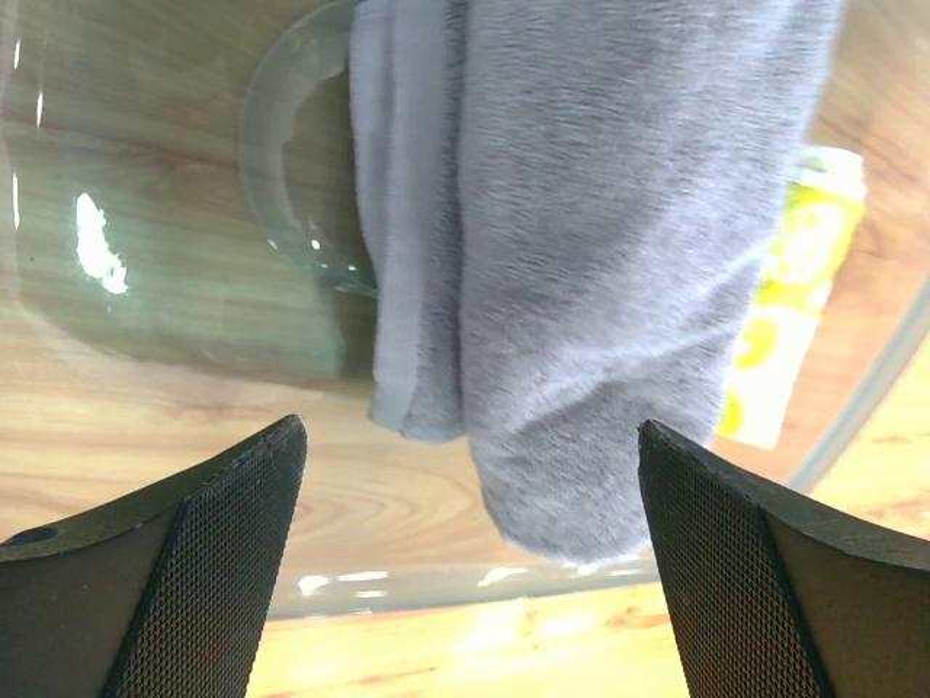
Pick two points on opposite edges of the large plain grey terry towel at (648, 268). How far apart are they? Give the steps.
True span: about 9.0 cm
Edge pixels: (461, 227), (752, 292)
Span in pixels = sqrt((752 - 461)^2 + (292 - 227)^2) = 298 px
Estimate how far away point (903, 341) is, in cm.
40.1
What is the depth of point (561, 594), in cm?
36.6
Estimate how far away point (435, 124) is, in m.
0.164
